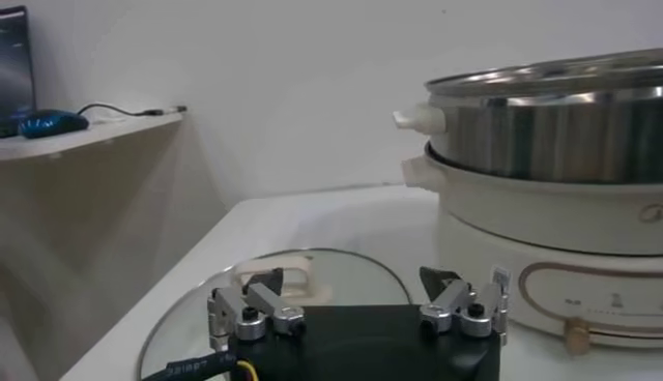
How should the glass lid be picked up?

Grip it by its cream handle and lift gently, since glass can break.

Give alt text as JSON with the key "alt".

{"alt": "Robot gripper in front of an electric cooker and a glass lid on a white table"}

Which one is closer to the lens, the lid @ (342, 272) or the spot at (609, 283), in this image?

The spot at (609, 283)

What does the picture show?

A robot gripper faces a white table with a glass lid lying on it and a cream electric cooker with a steel steamer on top, while a blue mouse sits on a shelf to the left.

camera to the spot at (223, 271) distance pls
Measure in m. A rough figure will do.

0.48 m

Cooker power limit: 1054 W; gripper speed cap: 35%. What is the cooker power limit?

1054 W

